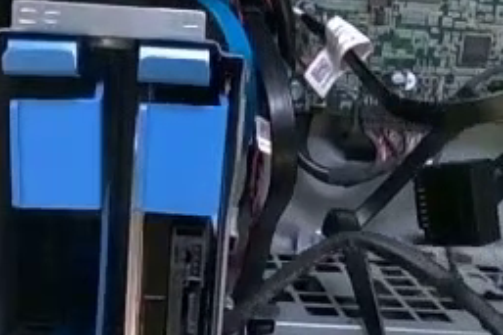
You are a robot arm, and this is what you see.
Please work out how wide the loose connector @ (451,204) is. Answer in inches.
0.5 inches
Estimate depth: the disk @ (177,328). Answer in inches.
7.9 inches
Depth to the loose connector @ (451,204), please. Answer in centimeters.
12.7 centimeters
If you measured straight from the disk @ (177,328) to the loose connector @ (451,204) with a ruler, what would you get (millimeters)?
90 millimeters
